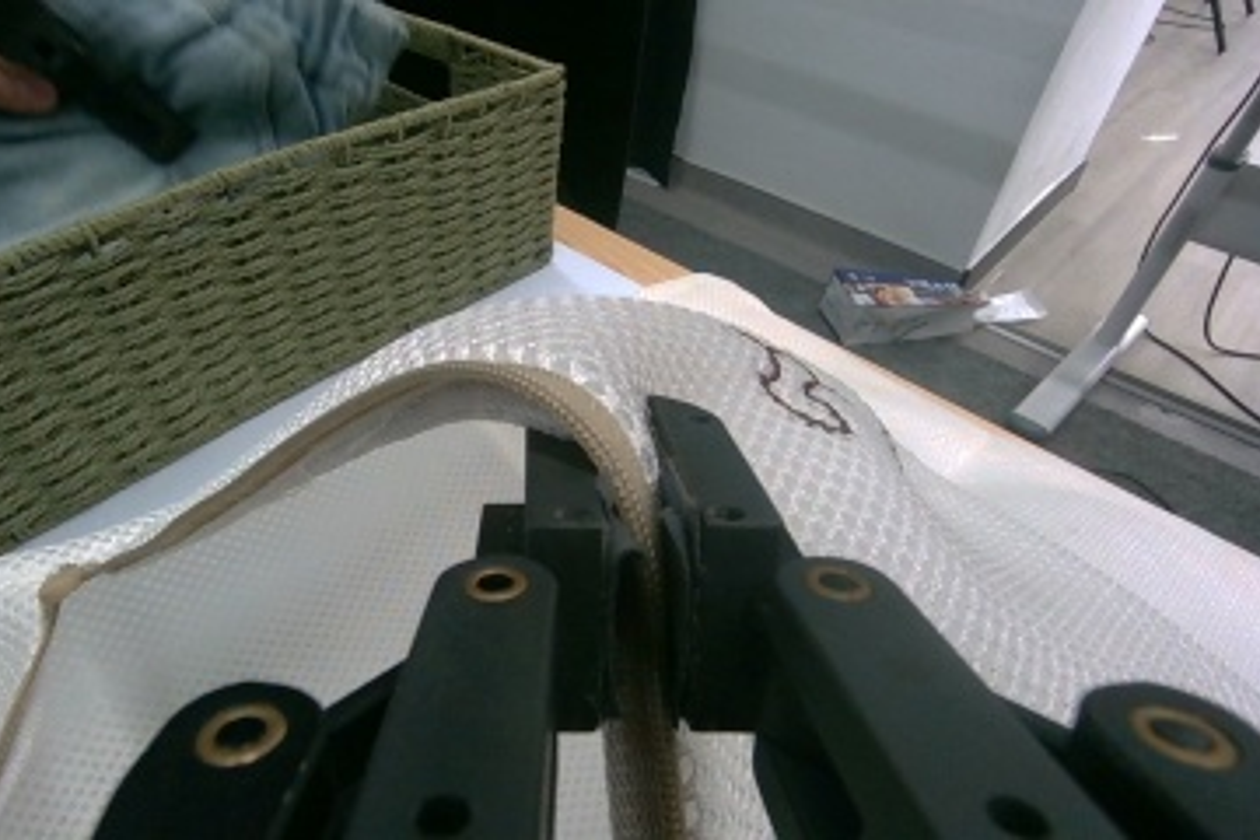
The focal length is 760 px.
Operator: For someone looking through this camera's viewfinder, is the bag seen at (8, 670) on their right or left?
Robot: left
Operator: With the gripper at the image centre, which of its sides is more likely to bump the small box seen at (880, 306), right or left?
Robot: right
